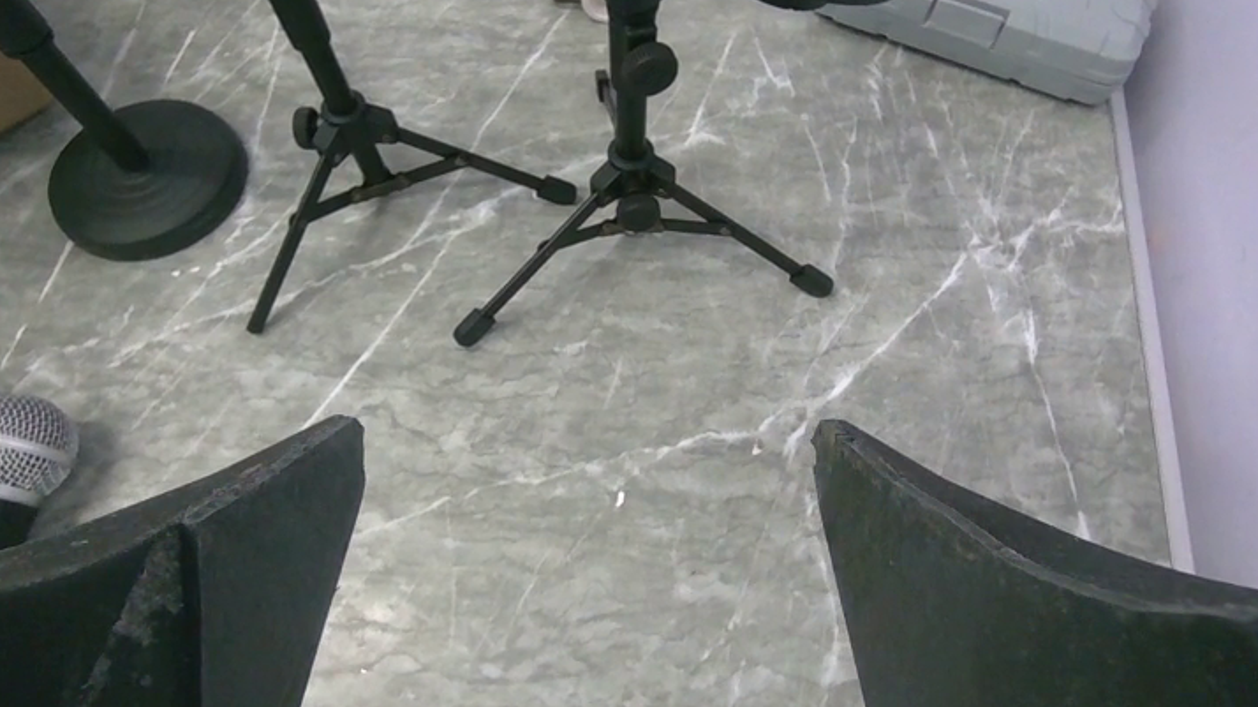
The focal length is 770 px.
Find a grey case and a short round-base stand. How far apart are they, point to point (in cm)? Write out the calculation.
Grey case: pixel (1022, 4), depth ~ 45.3 cm
Short round-base stand: pixel (141, 212), depth ~ 42.8 cm
Gap in the image plane ~ 52.7 cm
Depth gap = 45.3 - 42.8 = 2.5 cm
Total distance = sqrt(gap in the image plane**2 + depth gap**2) = sqrt(52.7**2 + 2.5**2) = 52.8 cm
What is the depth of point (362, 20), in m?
0.516
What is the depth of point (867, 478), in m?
0.116
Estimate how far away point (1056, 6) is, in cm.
45.2
